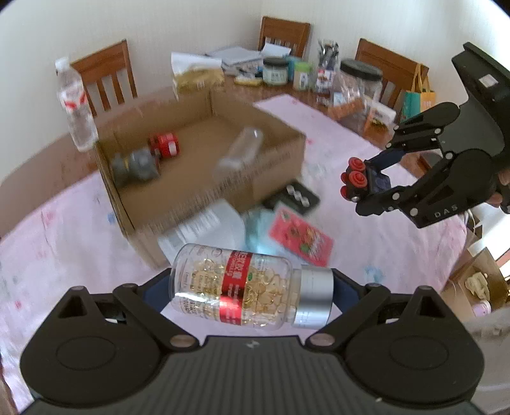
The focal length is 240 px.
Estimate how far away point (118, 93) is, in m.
0.979
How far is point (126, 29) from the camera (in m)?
0.795
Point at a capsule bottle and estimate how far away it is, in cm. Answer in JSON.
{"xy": [236, 286], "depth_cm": 11.1}
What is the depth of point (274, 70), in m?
0.557
